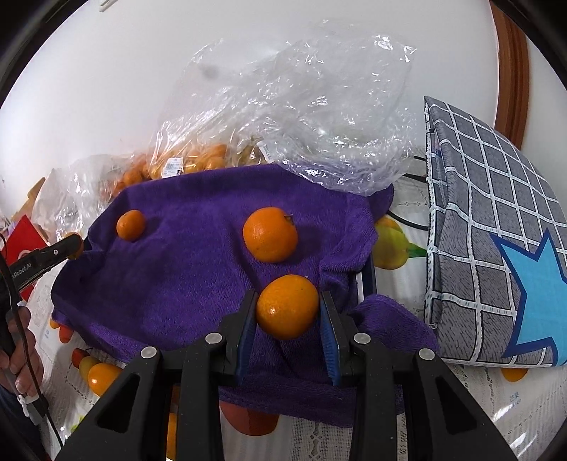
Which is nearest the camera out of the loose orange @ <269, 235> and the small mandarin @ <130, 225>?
Closer: the loose orange
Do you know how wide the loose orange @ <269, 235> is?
The loose orange @ <269, 235>: about 3.8cm.
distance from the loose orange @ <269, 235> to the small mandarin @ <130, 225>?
approx 18.3cm
